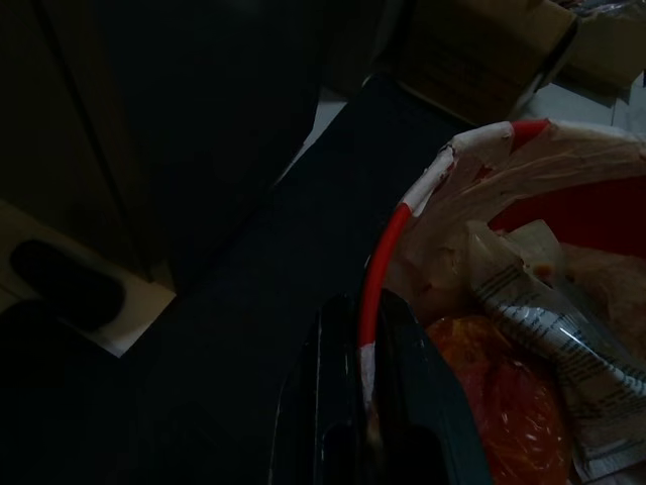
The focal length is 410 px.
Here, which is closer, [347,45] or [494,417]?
[494,417]

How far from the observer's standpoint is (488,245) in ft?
0.449

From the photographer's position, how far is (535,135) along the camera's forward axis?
0.088 meters

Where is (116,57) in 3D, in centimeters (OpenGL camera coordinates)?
(-17.8, 15.7, -35.0)

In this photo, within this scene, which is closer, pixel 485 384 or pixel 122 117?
pixel 485 384

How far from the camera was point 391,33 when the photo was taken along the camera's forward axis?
106.6 centimetres

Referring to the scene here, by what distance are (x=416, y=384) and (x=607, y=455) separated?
119 millimetres

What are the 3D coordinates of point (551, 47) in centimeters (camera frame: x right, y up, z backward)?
(52.0, 43.5, -92.4)

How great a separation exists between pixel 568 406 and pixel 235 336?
64.6 cm

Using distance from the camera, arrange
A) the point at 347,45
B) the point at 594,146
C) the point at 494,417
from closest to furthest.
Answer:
the point at 594,146 < the point at 494,417 < the point at 347,45

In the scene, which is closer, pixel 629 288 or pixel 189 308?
pixel 629 288

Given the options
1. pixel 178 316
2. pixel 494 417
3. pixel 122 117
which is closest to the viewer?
pixel 494 417

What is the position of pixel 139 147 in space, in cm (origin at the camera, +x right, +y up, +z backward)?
(-19.6, 9.8, -43.4)

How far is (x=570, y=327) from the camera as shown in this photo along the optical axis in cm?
13.8

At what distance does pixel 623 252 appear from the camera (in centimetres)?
13.1

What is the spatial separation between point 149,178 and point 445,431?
18.81 inches

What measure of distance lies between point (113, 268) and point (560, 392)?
2.540 feet

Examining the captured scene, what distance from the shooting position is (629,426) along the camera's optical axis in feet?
0.453

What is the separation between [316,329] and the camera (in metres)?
0.083

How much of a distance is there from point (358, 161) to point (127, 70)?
68.1 centimetres

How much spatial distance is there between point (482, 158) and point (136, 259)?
0.681m

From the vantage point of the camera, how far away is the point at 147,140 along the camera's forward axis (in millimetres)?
440

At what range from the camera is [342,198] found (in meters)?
0.927
